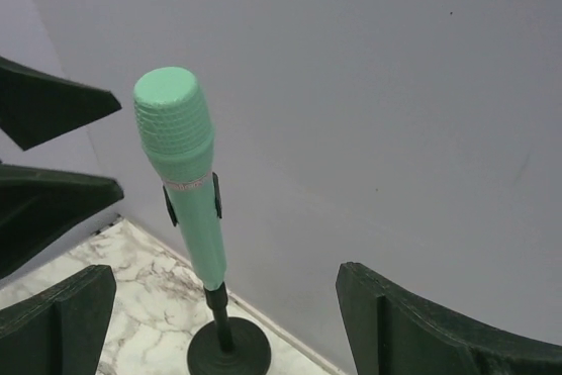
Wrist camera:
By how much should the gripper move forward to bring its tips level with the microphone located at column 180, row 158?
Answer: 10 centimeters
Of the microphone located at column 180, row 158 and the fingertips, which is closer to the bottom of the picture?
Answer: the fingertips
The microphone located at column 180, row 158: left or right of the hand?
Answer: left
